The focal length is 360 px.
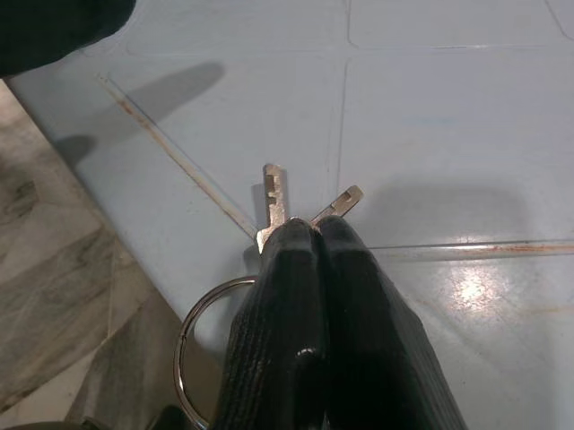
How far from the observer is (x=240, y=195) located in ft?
0.419

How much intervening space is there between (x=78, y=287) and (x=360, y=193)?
89.5cm

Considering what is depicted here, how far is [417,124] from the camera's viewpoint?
143mm

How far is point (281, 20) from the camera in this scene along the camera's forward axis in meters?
0.191

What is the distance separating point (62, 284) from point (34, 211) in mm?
204

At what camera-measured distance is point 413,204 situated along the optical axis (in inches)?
4.79

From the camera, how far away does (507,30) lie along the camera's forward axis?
184 mm

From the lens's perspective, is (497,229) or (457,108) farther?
(457,108)

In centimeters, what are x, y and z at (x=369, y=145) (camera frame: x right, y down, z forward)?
(3.1, -2.6, 13.8)

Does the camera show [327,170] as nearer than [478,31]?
Yes

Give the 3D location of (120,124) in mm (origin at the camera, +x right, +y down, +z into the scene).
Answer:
(-75, -40, 162)

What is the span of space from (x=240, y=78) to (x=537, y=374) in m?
0.154

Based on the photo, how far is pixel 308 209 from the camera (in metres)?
0.125

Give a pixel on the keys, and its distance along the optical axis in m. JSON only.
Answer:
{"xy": [273, 193], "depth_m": 0.125}

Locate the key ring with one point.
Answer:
(193, 345)

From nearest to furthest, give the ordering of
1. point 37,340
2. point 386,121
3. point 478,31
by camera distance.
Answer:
1. point 386,121
2. point 478,31
3. point 37,340

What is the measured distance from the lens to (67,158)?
6.12 inches

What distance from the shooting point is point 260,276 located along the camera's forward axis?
0.243 ft
